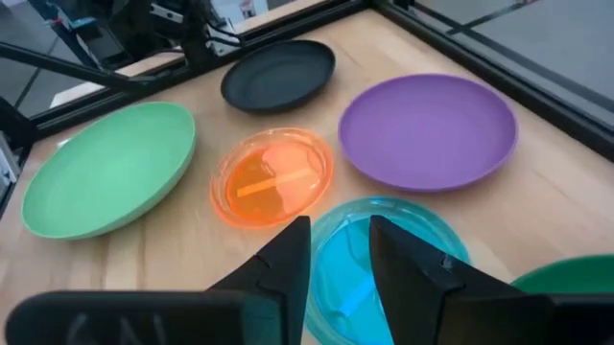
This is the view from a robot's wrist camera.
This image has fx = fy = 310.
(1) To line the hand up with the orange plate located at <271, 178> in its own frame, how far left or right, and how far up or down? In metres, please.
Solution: left: 0.058 m, down: 0.088 m
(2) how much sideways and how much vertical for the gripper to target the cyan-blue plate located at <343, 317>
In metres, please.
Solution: right: 0.019 m, down: 0.155 m
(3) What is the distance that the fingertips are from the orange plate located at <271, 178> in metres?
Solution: approximately 0.288 m
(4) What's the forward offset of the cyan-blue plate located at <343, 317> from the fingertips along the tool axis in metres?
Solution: approximately 0.110 m
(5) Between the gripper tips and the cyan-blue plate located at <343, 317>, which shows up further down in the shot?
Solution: the cyan-blue plate located at <343, 317>
